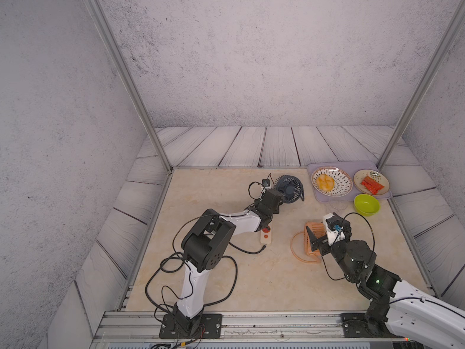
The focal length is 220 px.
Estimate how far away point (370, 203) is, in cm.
104.7
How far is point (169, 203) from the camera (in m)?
1.096
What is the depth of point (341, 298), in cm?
80.7
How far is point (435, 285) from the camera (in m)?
0.867
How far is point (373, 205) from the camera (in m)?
1.031
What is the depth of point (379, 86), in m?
0.929
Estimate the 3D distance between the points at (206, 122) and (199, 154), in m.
0.214
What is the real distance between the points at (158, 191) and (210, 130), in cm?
42.9
